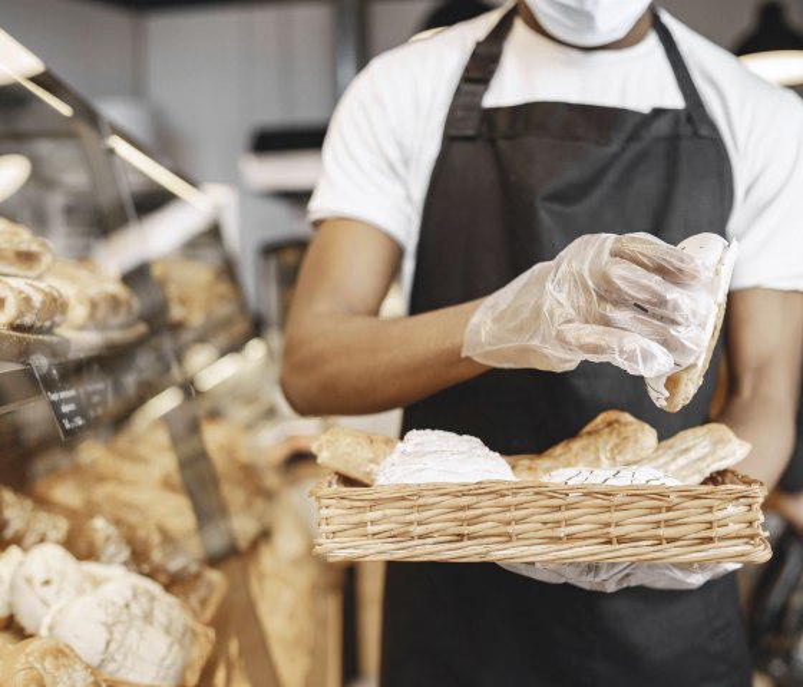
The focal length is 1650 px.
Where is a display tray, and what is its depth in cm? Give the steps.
Location: (541, 524)
Endpoints: (321, 519), (760, 524)
Size in the image = √((760 - 321)² + (524 - 519)²) = 439 px
True size ≈ 35.6 cm
Distance = focal length × true size / size in the image = 1650 × 35.6 / 439 = 133.8 cm
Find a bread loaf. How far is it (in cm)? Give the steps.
Location: (697, 367)
Endpoints: (673, 412), (723, 238)
Size in the image = √((723 - 673)² + (412 - 238)²) = 181 px
True size ≈ 14.8 cm
Distance = focal length × true size / size in the image = 1650 × 14.8 / 181 = 134.9 cm
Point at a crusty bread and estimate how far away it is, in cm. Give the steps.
Location: (594, 446)
Endpoints: (514, 469), (654, 429)
Size in the image = √((654 - 514)² + (469 - 429)²) = 146 px
True size ≈ 13.7 cm
Distance = focal length × true size / size in the image = 1650 × 13.7 / 146 = 154.8 cm
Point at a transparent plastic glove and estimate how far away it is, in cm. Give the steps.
Location: (598, 309)
Endpoints: (466, 332), (707, 291)
Size in the image = √((707 - 466)² + (332 - 291)²) = 244 px
True size ≈ 20.3 cm
Distance = focal length × true size / size in the image = 1650 × 20.3 / 244 = 137.3 cm
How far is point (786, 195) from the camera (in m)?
1.765
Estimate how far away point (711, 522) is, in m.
1.336
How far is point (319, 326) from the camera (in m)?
1.688
